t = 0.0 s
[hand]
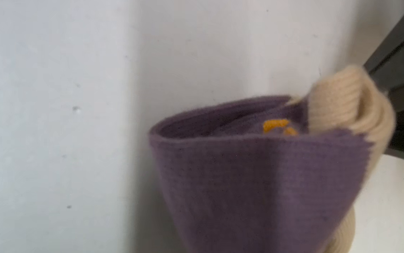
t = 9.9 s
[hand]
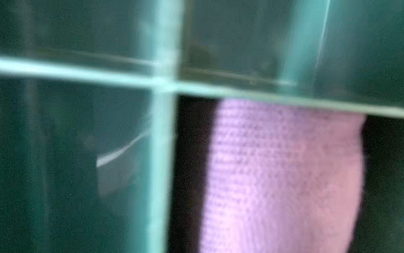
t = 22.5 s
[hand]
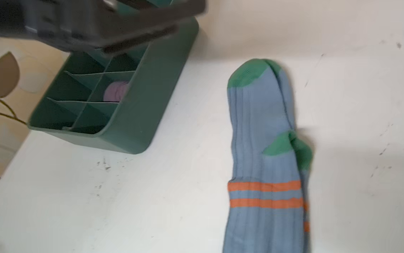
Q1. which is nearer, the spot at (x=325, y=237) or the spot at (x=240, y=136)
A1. the spot at (x=325, y=237)

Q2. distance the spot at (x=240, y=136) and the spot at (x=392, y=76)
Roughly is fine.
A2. 203 mm

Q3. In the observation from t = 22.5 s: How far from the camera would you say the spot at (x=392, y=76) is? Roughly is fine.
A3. 256 mm

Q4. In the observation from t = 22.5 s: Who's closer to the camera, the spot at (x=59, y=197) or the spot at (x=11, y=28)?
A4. the spot at (x=11, y=28)

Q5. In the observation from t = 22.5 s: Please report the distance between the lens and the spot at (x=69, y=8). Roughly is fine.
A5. 149 mm

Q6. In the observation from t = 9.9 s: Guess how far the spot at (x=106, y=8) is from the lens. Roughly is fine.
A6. 101 mm

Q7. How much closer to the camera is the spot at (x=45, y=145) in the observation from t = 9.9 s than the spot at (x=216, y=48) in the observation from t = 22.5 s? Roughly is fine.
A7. 356 mm

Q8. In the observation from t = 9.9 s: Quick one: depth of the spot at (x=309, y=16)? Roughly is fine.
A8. 102 mm

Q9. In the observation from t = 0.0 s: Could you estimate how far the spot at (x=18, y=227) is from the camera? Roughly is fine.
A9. 80 mm

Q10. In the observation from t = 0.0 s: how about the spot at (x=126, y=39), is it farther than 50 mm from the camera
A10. yes

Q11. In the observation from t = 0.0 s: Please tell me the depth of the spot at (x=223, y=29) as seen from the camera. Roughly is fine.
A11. 98 mm

